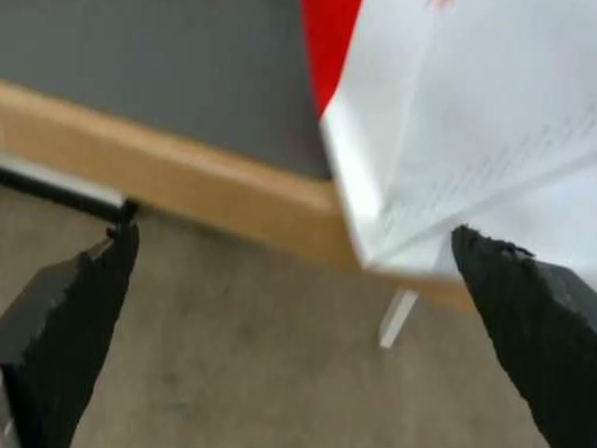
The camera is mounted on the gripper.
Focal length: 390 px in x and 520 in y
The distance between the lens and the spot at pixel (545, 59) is 4.5 inches.
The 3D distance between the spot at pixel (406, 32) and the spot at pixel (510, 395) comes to 44.5 inches.
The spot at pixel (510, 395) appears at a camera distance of 41.2 inches.
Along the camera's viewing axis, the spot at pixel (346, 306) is 42.8 inches out.
